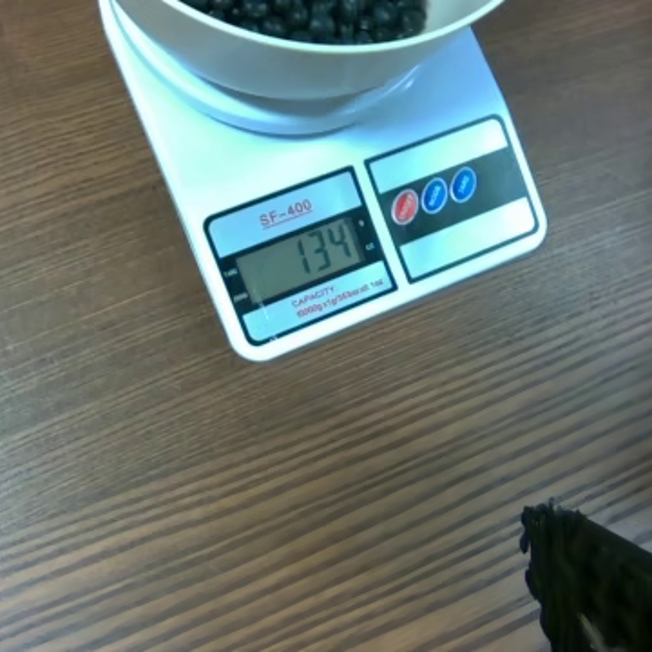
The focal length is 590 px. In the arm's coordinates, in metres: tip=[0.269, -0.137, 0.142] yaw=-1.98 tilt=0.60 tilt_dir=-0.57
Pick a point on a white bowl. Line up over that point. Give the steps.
White bowl: at (265, 66)
Going straight down, the gripper lands at: (226, 455)
Error right in the picture ~ 0.005 m
Error up in the picture ~ 0.121 m
Picture right, in the arm's axes = (cos(yaw), sin(yaw)) = (cos(-1.98), sin(-1.98)) = (-0.398, -0.917)
Picture up, in the arm's axes = (-sin(yaw), cos(yaw)) = (0.917, -0.398)
Move = error right * picture right + error up * picture up = 0.005 * (-0.398, -0.917) + 0.121 * (0.917, -0.398) = (0.109, -0.053) m
Goal = tip + move = (0.269, -0.137) + (0.109, -0.053) = (0.378, -0.190) m
Length of the move = sqrt(0.109**2 + (-0.053)**2) = 0.121 m
Lined up before moving (within 0.02 m)? 0.121 >= 0.02, so no
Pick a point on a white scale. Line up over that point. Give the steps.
White scale: at (343, 220)
Going straight down, the gripper lands at: (226, 455)
Error right in the picture ~ 0.045 m
Error up in the picture ~ 0.098 m
Picture right, in the arm's axes = (cos(yaw), sin(yaw)) = (cos(-1.98), sin(-1.98)) = (-0.398, -0.917)
Picture up, in the arm's axes = (-sin(yaw), cos(yaw)) = (0.917, -0.398)
Move = error right * picture right + error up * picture up = 0.045 * (-0.398, -0.917) + 0.098 * (0.917, -0.398) = (0.072, -0.080) m
Goal = tip + move = (0.269, -0.137) + (0.072, -0.080) = (0.341, -0.217) m
Length of the move = sqrt(0.072**2 + (-0.080)**2) = 0.108 m
Lined up before moving (within 0.02 m)? 0.108 >= 0.02, so no
